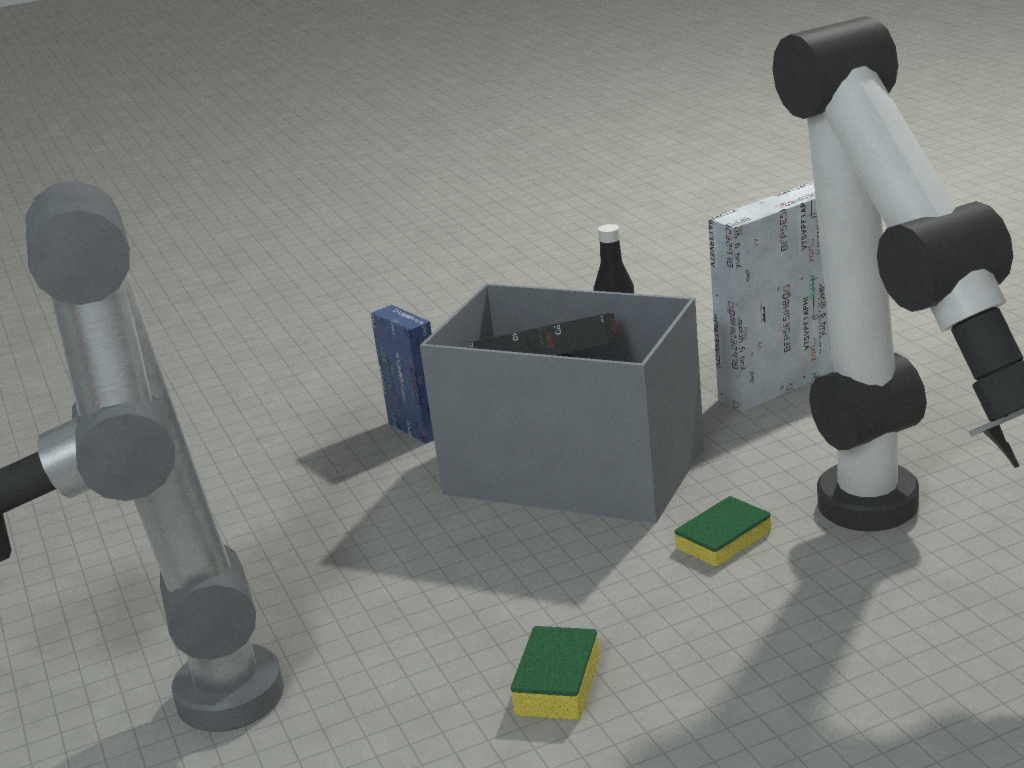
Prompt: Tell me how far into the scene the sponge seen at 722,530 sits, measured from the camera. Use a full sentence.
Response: The sponge seen at 722,530 appears at a camera distance of 1.77 metres.

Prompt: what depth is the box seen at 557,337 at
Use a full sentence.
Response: From the lens, the box seen at 557,337 is about 1.91 metres away.

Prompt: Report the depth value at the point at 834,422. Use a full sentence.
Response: The z-distance from the camera to the point at 834,422 is 1.75 metres.

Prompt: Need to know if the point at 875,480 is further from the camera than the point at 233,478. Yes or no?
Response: No

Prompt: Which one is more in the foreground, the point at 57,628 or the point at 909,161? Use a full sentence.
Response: Weighing the point at 57,628 against the point at 909,161 for camera distance, the nearer is the point at 909,161.

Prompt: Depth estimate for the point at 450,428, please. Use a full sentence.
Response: Along the camera's viewing axis, the point at 450,428 is 1.91 metres out.

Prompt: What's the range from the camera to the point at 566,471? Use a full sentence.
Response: The camera depth at the point at 566,471 is 1.87 metres.

